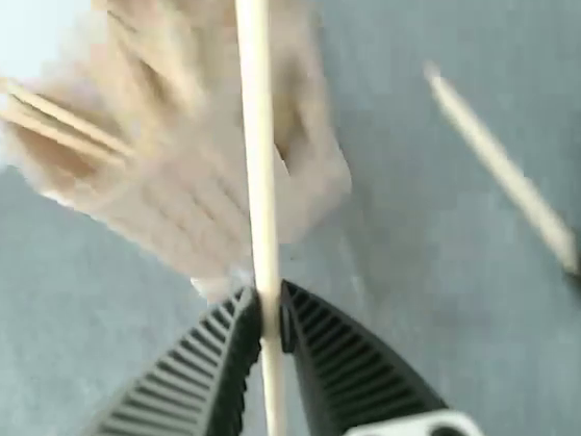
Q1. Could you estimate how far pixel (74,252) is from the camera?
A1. 387 mm

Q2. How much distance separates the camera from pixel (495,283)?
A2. 273 mm

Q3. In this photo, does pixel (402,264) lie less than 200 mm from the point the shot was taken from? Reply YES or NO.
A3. NO

